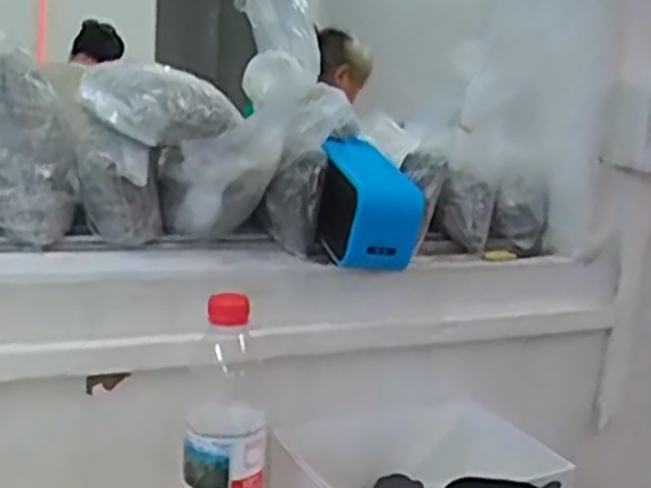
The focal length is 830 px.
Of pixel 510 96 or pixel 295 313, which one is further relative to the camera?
pixel 510 96

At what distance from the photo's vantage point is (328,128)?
31.33 inches

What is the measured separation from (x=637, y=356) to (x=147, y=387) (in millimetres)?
560

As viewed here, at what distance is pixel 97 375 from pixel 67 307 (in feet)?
0.217

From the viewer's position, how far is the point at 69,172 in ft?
2.276

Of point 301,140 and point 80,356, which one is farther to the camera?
point 301,140

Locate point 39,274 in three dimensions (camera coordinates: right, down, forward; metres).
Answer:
(-0.218, 0.023, 0.637)

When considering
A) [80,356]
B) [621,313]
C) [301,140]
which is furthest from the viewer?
[621,313]

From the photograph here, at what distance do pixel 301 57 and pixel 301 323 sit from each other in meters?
0.250

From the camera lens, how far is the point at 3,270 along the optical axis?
2.051 ft

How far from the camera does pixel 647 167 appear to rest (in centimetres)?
84.2

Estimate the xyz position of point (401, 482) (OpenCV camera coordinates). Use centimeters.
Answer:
(7.3, 22.9, 79.7)

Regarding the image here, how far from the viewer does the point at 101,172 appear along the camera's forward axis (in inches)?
26.98

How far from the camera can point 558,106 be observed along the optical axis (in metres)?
0.853

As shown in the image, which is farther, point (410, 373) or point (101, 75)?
point (410, 373)

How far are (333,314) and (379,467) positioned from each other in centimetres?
16.4

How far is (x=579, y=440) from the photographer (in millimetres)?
945

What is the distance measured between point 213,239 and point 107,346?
0.136 metres

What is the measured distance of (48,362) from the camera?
64.4 centimetres

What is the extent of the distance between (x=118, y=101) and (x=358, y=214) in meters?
0.219

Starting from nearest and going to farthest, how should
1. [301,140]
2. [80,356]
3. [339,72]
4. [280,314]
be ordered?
1. [80,356]
2. [280,314]
3. [301,140]
4. [339,72]

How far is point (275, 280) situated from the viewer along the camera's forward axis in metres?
0.723

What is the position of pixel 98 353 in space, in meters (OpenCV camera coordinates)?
(-0.178, 0.086, 0.656)
